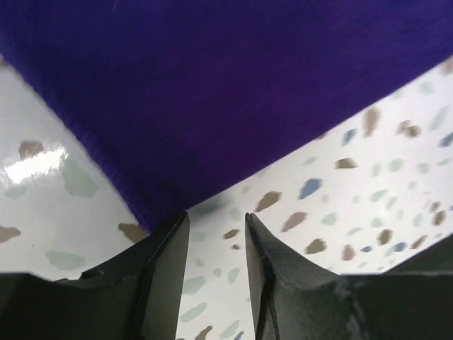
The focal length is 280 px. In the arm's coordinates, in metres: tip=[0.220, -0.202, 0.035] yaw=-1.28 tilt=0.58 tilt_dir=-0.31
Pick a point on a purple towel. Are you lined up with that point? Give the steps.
Purple towel: at (185, 95)
Going straight down, the gripper lands at: (207, 205)
Error right in the image ~ -0.011 m
Error up in the image ~ 0.063 m
Image right, in the arm's axes = (cos(yaw), sin(yaw)) = (cos(-1.28), sin(-1.28)) = (0.287, -0.958)
Image up, in the arm's axes = (-sin(yaw), cos(yaw)) = (0.958, 0.287)
Move = error right * image right + error up * image up = -0.011 * (0.287, -0.958) + 0.063 * (0.958, 0.287) = (0.057, 0.029) m
Target = tip + move = (0.220, -0.202) + (0.057, 0.029) = (0.277, -0.173) m
Length of the move = sqrt(0.057**2 + 0.029**2) = 0.064 m
Lined up (within 0.02 m)? 0.064 >= 0.02, so no
